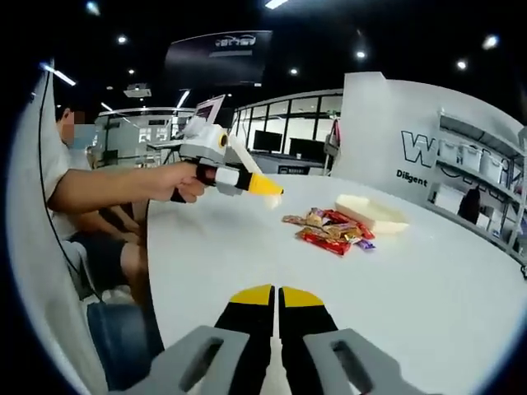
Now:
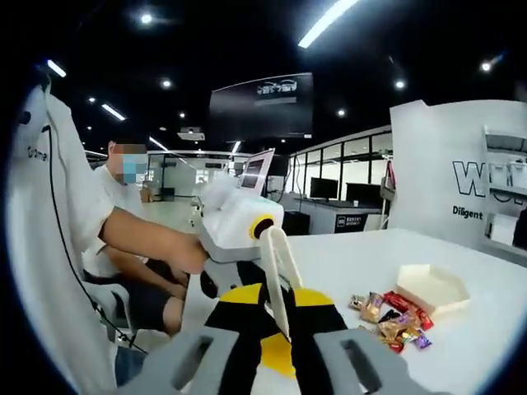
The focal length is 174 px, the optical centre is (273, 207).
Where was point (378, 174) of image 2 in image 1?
[323, 132]
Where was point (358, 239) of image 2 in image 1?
[301, 180]
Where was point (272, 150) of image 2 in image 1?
[222, 96]
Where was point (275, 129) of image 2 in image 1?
[227, 79]
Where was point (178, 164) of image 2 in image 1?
[121, 125]
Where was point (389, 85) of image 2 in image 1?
[349, 53]
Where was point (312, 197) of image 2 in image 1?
[255, 149]
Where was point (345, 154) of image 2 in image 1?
[292, 111]
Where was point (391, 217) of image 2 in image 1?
[333, 172]
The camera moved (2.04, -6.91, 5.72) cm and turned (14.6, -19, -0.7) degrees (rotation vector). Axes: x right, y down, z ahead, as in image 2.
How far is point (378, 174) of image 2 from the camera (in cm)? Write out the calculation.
Same point in image 1: (323, 132)
Lens distortion: too large to triangulate
Estimated depth: about 307.4 cm
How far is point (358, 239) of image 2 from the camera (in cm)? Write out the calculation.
Same point in image 1: (301, 180)
Lens distortion: too large to triangulate
Estimated depth: about 68.8 cm
